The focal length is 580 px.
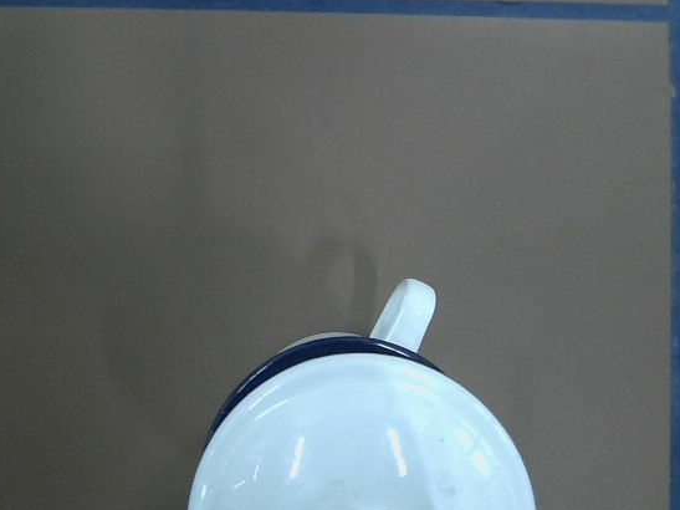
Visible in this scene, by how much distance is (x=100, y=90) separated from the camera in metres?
0.33

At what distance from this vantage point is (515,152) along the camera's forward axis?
34.4 centimetres

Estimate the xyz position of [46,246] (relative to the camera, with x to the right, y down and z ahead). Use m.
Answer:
(-0.168, -0.005, 0.326)

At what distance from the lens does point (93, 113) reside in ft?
1.09

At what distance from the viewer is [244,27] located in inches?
13.36

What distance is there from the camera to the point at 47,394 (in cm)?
32.2

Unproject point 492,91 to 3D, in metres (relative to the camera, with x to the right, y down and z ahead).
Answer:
(0.090, -0.097, 0.345)

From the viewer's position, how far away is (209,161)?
33.4 cm

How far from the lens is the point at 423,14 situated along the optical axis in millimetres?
346

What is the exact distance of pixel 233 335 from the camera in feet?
1.08

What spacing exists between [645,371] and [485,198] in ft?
0.45

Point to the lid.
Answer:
[362, 467]

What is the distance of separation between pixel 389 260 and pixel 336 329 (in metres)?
0.05

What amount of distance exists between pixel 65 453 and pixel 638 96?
0.39 meters

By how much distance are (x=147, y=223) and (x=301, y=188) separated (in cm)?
9.1
